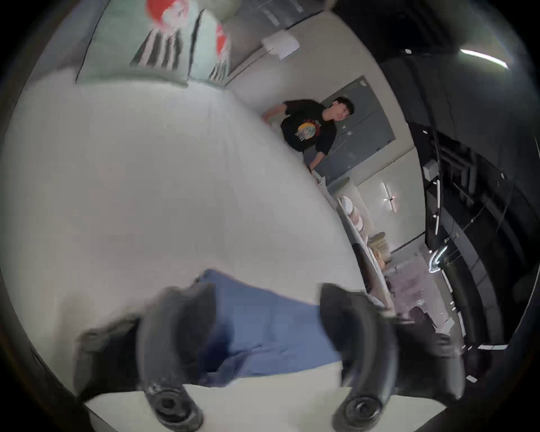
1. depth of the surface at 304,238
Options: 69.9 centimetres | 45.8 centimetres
45.8 centimetres
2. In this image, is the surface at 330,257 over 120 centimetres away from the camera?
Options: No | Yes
No
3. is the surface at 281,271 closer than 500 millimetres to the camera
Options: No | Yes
Yes
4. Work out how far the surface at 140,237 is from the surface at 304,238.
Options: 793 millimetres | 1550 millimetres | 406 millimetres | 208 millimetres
406 millimetres
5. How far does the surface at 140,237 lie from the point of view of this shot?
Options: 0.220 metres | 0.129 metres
0.129 metres
